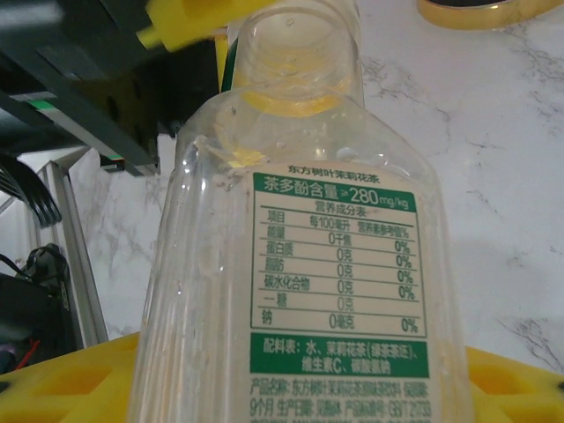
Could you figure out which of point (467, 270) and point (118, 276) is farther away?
Point (118, 276).
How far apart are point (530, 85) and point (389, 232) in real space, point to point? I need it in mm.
About 272 millimeters.
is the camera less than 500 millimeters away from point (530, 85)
Yes.
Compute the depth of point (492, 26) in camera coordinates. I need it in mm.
About 293 millimeters.
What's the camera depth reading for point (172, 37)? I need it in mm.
About 60 millimeters.
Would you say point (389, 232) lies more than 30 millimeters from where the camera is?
Yes.
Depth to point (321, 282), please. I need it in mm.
About 56 millimeters.
